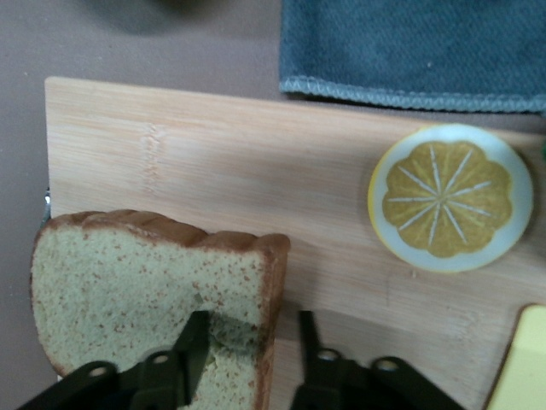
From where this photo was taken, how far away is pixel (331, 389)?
Around 91 millimeters.
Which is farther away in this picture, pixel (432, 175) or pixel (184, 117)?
Pixel (184, 117) is further away.
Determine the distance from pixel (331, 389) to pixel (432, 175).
My estimate is 86 millimeters.
